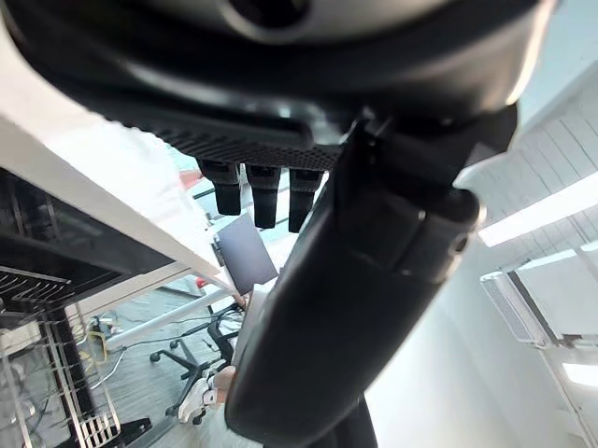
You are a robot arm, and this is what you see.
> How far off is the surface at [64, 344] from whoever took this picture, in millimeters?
I'd estimate 591 millimeters.
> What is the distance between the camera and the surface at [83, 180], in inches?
About 9.9 inches.
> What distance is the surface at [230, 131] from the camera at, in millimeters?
That's 57 millimeters.
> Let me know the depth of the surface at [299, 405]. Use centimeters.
It's roughly 7.3 centimeters from the lens.
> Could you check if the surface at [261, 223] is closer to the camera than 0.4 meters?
Yes.
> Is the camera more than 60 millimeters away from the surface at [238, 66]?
No.
